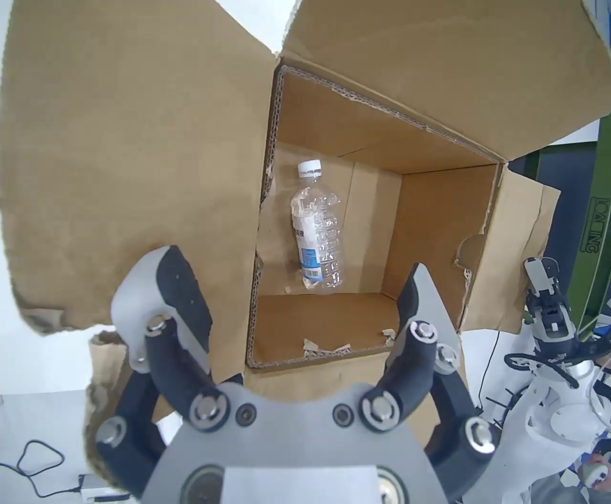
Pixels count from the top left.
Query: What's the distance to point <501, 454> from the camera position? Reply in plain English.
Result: Point <501, 454> appears at a camera distance of 384 mm.
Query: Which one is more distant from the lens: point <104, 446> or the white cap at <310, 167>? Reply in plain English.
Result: From the camera's viewpoint, the farther of point <104, 446> and the white cap at <310, 167> is the white cap at <310, 167>.
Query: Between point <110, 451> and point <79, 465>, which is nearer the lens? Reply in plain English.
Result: Looking at point <79, 465> and point <110, 451>, what sits nearer the lens is point <110, 451>.
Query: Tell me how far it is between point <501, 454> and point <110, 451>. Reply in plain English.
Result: The distance from point <501, 454> to point <110, 451> is 637 mm.
